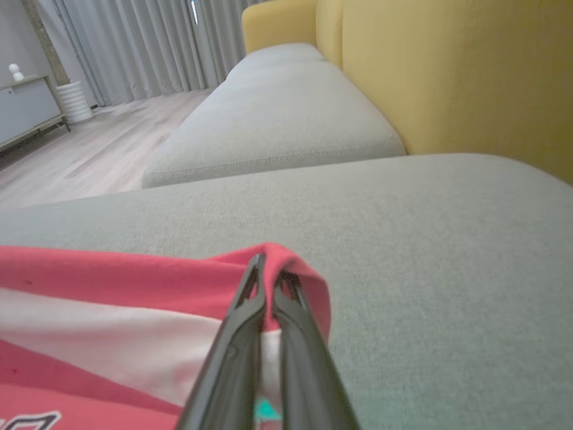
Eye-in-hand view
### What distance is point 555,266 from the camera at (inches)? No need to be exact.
9 inches

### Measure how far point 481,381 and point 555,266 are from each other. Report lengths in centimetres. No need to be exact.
12 centimetres

